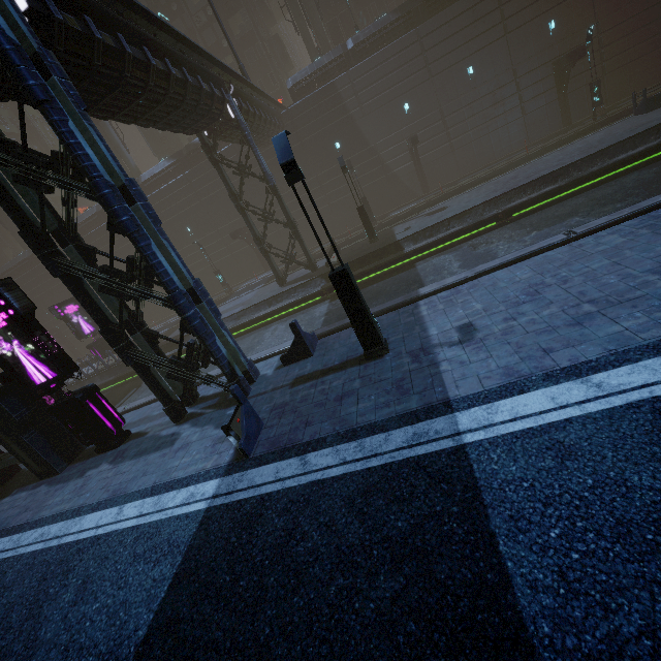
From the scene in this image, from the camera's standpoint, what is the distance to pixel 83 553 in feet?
23.2

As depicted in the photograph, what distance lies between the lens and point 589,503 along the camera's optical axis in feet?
12.1

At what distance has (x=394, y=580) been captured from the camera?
390 centimetres

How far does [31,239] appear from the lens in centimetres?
844

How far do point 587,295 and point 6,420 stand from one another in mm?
16702

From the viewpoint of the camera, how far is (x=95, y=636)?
16.8ft

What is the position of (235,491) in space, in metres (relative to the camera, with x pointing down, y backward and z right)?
(3.19, -6.57, -1.88)

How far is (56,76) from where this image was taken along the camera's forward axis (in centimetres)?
762

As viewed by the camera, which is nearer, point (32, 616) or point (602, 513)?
point (602, 513)

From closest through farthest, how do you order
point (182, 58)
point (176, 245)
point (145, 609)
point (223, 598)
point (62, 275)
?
1. point (223, 598)
2. point (145, 609)
3. point (62, 275)
4. point (182, 58)
5. point (176, 245)

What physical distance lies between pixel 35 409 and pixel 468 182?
2915 centimetres

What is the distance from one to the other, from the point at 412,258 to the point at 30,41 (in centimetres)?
1561

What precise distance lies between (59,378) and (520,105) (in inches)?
1430

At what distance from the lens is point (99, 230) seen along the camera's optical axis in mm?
36719

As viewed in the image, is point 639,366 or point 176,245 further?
point 176,245

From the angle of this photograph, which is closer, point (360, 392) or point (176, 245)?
point (360, 392)

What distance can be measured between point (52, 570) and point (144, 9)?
16.8 meters

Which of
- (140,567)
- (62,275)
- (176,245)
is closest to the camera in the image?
(140,567)

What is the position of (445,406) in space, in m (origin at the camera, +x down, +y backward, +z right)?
(1.37, -5.98, 2.08)

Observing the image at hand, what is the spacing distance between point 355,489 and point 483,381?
301 centimetres

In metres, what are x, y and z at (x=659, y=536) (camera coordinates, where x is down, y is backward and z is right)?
(1.99, -3.19, 3.17)

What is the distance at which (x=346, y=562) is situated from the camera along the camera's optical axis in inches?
171

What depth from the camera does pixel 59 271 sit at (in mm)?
8781
